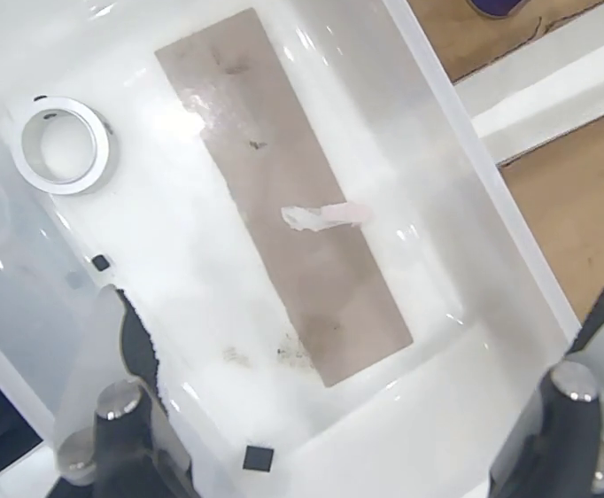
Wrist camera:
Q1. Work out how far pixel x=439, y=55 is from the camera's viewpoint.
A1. Pixel x=439, y=55 has a depth from the camera of 24.7 centimeters.

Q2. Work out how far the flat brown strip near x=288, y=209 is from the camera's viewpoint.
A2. The flat brown strip near x=288, y=209 has a depth from the camera of 24.9 centimeters.

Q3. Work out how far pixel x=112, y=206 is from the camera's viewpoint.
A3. Pixel x=112, y=206 has a depth from the camera of 24.5 centimeters.

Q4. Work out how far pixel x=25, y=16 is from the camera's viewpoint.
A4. Pixel x=25, y=16 has a depth from the camera of 21.6 centimeters.

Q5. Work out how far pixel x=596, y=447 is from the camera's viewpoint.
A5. Pixel x=596, y=447 has a depth from the camera of 6.6 centimeters.

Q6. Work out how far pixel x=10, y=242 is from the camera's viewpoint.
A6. Pixel x=10, y=242 has a depth from the camera of 21.1 centimeters.

